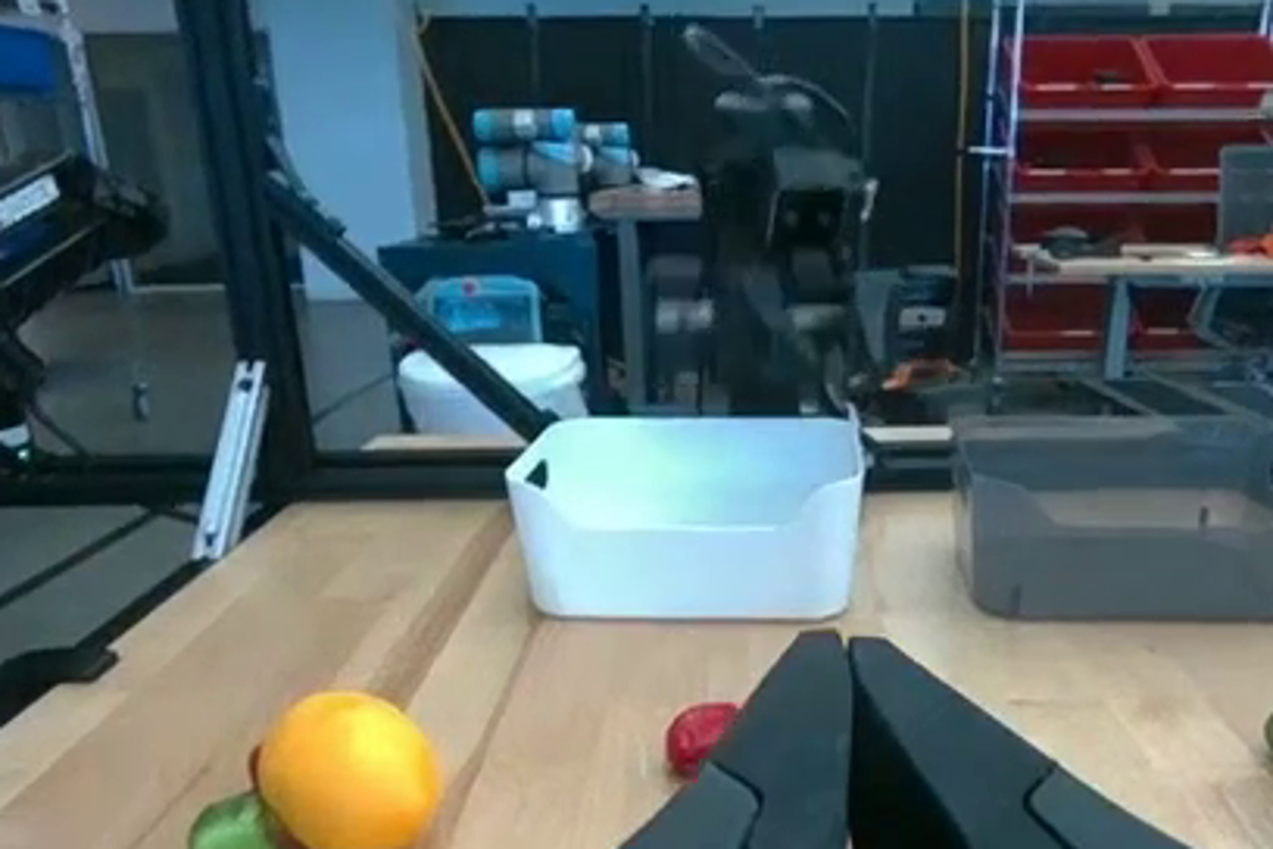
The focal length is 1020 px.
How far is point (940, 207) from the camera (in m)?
4.486
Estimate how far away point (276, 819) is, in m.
0.366
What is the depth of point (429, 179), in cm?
461.4
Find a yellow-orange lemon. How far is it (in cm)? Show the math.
Position in the image: (351, 781)
Opposite edges: (286, 712), (414, 840)
Size in the image = √((414 − 286)² + (840 − 712)²) = 181 px
Real size ≈ 6.8 cm
Distance from the camera = focal length × real size / size in the image = 1020 × 6.8 / 181 = 38.3 cm
